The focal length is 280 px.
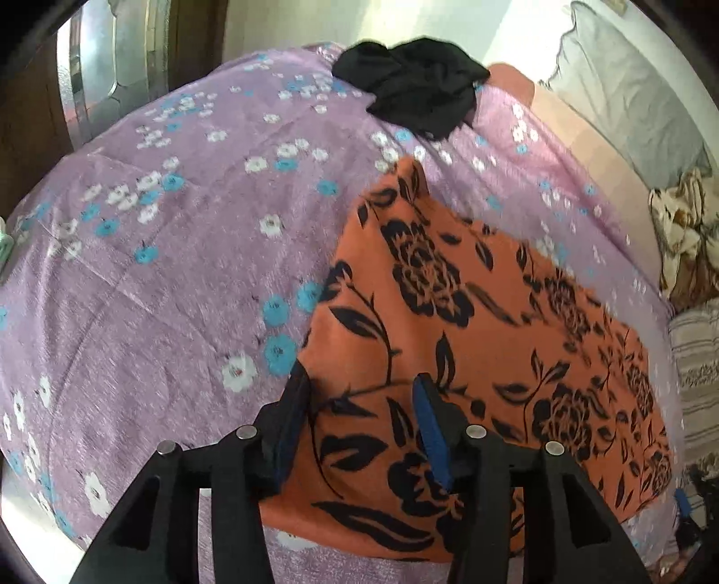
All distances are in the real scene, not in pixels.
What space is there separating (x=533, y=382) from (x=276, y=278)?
0.573 ft

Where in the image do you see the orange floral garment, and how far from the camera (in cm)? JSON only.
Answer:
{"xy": [472, 324], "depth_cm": 15.9}

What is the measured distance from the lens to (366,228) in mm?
159

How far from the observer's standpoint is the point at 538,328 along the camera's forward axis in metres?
0.18

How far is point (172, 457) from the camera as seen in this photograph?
5.8cm

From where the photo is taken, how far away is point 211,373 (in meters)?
0.12

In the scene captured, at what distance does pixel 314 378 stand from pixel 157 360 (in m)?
0.08

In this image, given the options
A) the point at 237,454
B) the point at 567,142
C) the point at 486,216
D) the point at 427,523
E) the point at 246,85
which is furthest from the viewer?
the point at 567,142

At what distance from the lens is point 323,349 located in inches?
4.64

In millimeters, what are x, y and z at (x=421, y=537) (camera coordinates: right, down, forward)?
(25, 94, 81)

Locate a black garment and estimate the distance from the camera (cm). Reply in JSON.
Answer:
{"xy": [414, 95], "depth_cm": 31.8}

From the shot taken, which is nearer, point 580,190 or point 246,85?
point 246,85

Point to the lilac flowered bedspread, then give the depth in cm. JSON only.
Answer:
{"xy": [180, 252], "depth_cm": 14.3}

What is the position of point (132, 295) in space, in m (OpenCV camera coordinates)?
(-0.131, -0.007, 0.120)

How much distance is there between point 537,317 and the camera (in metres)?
0.18

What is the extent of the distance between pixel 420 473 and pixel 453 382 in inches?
2.09

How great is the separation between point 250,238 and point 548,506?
0.19m

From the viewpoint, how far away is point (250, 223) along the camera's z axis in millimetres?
170

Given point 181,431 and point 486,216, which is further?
point 486,216

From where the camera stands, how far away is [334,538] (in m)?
0.07
